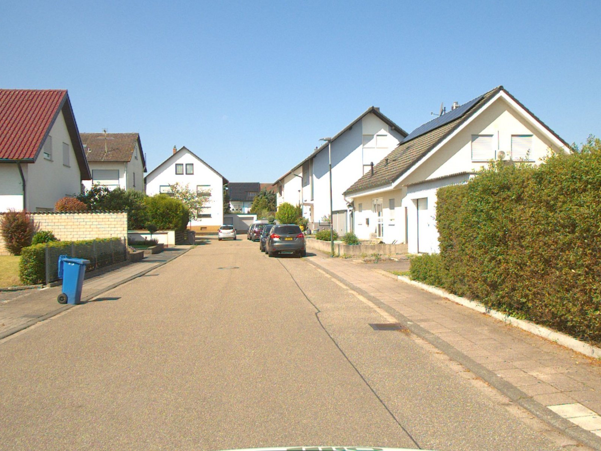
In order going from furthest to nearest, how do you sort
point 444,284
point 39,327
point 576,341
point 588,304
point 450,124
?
point 450,124
point 444,284
point 39,327
point 576,341
point 588,304

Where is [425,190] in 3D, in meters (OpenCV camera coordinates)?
(5.01, -1.33, 24.39)

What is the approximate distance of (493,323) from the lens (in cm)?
883

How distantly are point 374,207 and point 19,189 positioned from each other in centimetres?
1904

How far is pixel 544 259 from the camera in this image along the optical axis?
24.8 feet

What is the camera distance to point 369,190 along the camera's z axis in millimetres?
33869

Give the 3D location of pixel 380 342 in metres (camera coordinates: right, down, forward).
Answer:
(1.05, 1.46, 7.95)

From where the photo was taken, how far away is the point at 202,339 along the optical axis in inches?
322

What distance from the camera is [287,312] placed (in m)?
10.6

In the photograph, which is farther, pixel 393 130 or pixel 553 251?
pixel 393 130

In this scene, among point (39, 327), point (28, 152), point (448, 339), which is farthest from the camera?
point (28, 152)

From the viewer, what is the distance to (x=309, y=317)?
33.0ft

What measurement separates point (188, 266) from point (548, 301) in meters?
16.9

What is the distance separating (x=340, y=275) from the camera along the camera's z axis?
17866 mm

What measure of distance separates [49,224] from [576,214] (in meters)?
22.9

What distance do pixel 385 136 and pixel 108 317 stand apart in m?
48.8

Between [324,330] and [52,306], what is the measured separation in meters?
6.21

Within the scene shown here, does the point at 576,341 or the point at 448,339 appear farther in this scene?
the point at 448,339

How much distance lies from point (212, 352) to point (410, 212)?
2012cm

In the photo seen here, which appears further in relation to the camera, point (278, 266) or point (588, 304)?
point (278, 266)

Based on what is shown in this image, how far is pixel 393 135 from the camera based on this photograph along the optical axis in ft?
187

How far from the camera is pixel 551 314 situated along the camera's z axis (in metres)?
7.75

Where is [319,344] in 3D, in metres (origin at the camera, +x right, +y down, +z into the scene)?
(0.25, 1.46, 7.84)
